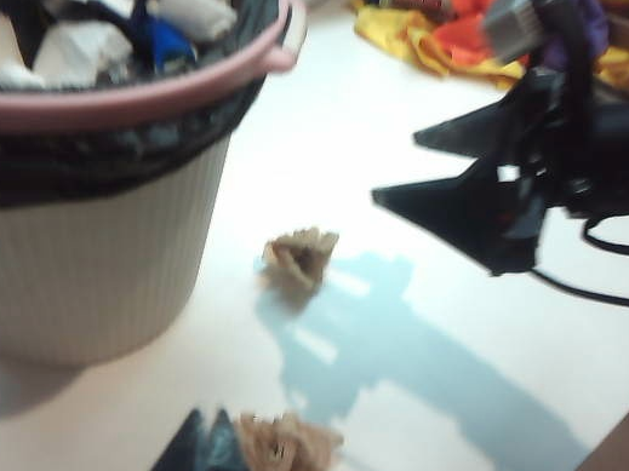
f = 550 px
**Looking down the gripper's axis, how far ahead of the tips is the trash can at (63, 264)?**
Estimated 0.176 m.

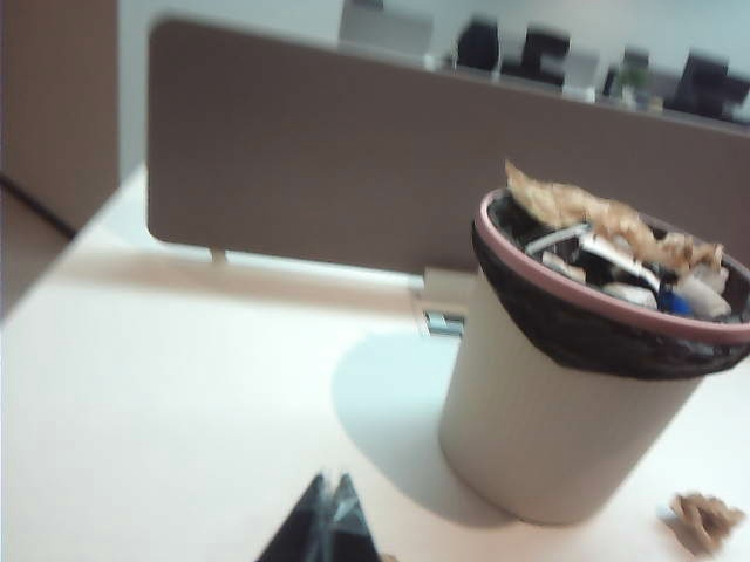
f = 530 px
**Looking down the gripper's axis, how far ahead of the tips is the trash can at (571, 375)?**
Estimated 0.264 m.

